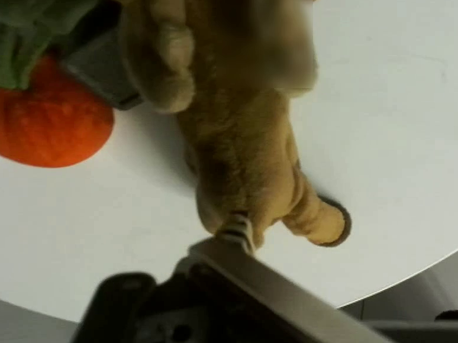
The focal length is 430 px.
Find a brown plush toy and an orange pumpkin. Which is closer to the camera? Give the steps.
Brown plush toy: at (219, 55), depth ≈ 19.5 cm
Orange pumpkin: at (45, 123), depth ≈ 26.8 cm
Comparison: 19.5 < 26.8
Closer to the camera: brown plush toy
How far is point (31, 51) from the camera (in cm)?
25.8
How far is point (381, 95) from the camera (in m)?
0.26
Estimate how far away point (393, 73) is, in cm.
25.0
